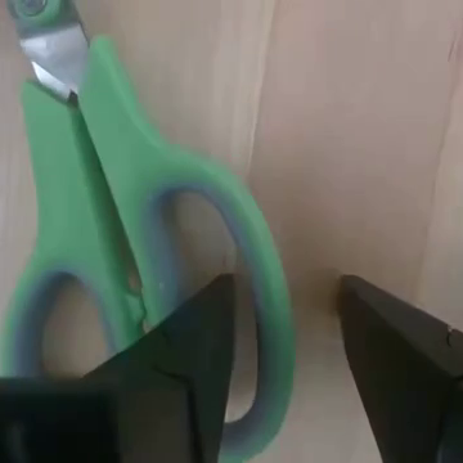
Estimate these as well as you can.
### Q: in the gripper's own frame, how should the end effector translate to align with the green scissors near (111,171)?
left by 4.0 cm / up by 3.4 cm

